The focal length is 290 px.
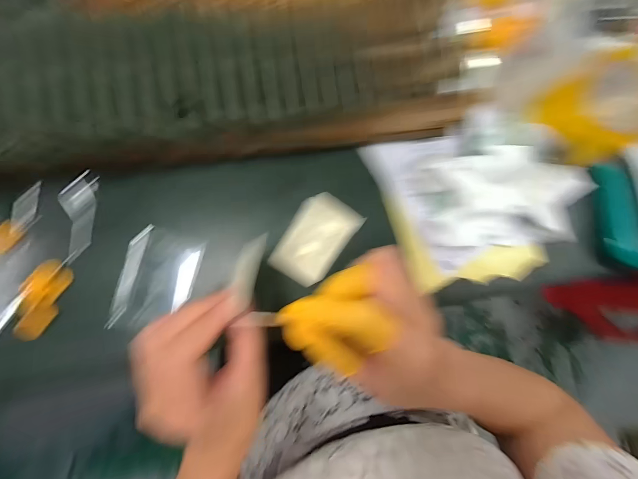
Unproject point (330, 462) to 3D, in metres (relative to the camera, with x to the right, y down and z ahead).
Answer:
(0.010, 0.192, 0.246)

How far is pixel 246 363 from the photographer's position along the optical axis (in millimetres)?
199

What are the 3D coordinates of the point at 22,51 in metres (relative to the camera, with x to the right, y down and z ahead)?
(-0.193, -0.123, 0.186)

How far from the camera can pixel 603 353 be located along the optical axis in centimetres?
122.2

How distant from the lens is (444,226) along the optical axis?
1.028 feet

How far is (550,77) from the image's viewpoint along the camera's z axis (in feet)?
0.936

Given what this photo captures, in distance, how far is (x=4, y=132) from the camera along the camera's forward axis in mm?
187

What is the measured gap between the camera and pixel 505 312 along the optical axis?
3.616ft

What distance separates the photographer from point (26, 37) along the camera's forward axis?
0.615ft

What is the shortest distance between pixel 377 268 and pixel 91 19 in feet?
0.836

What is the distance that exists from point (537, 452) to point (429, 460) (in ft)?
0.310

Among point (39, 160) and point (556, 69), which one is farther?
point (556, 69)

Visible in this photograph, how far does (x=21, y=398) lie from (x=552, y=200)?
4.904ft

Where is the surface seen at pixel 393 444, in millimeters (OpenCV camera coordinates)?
(66, 181, 253)

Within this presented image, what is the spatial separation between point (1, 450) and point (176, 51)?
1429 millimetres

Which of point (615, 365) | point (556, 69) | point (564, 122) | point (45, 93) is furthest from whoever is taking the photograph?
point (615, 365)

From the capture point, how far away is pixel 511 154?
324 mm

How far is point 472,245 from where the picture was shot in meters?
0.322

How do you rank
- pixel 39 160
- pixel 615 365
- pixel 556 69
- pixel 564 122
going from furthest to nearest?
pixel 615 365
pixel 564 122
pixel 556 69
pixel 39 160

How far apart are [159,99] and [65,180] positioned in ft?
0.583

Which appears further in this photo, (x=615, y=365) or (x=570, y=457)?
(x=615, y=365)

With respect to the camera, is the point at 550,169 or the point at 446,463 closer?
the point at 446,463
